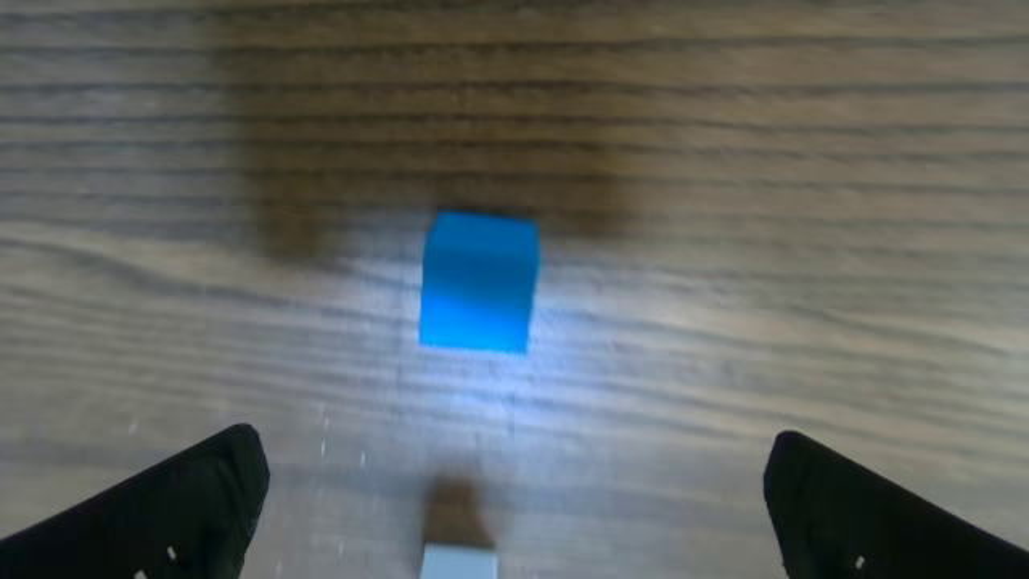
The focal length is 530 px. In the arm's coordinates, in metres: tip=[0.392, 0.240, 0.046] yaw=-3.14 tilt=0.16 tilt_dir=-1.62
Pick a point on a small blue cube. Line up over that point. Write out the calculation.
Small blue cube: at (478, 282)
Spot straight below the gripper: (514, 329)
Gap right in the picture ≈ -0.009 m
Gap up in the picture ≈ 0.023 m
Picture right, in the arm's axes = (cos(yaw), sin(yaw)) = (cos(-3.14), sin(-3.14)) = (-1.000, -0.002)
Picture up, in the arm's axes = (-sin(yaw), cos(yaw)) = (0.002, -1.000)
Move = gap right × picture right + gap up × picture up = -0.009 × (-1.000, -0.002) + 0.023 × (0.002, -1.000) = (0.009, -0.023) m
Target = tip + move = (0.392, 0.240) + (0.009, -0.023) = (0.401, 0.217) m
Distance to move = √(0.009² + (-0.023)²) = 0.025 m
Lined up already (within 0.02 m)? 0.025 ≥ 0.02, so no
